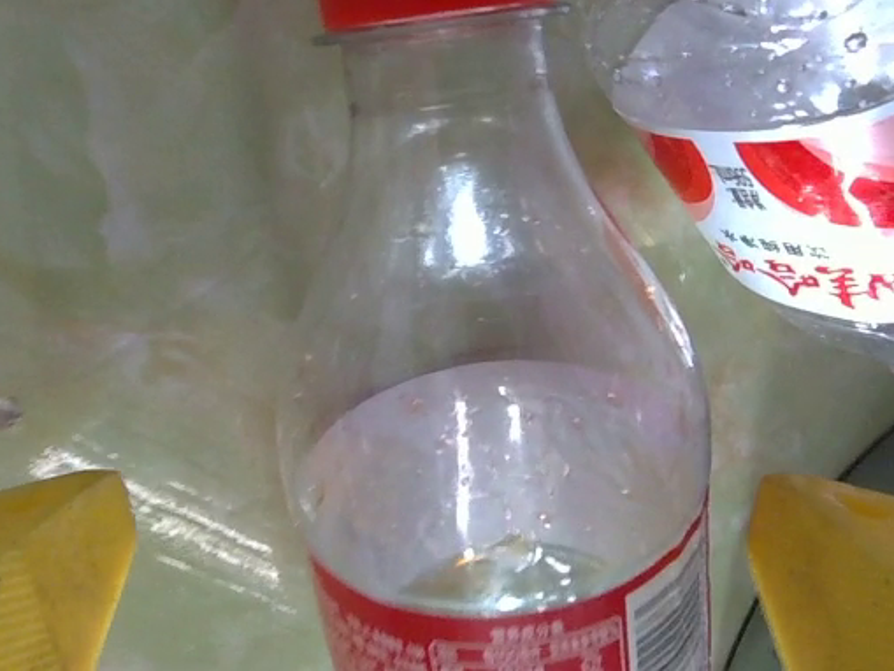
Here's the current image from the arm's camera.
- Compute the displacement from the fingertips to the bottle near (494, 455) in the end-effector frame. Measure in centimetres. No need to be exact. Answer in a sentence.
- Using the gripper's own axes, the move from the fingertips to the bottle near (494, 455) is 1 cm to the right, 1 cm up and 1 cm back.
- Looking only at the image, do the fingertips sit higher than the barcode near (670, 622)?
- Yes.
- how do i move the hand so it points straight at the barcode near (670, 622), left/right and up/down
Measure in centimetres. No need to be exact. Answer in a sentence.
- Depth aside, aligning with the barcode near (670, 622) needs a move of 3 cm to the right and 2 cm down.
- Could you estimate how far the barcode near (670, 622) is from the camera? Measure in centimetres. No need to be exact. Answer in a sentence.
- Seen from the camera, the barcode near (670, 622) lies at a depth of 9 cm.
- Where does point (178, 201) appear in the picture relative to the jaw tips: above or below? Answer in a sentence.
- In the picture, point (178, 201) is above the jaw tips.
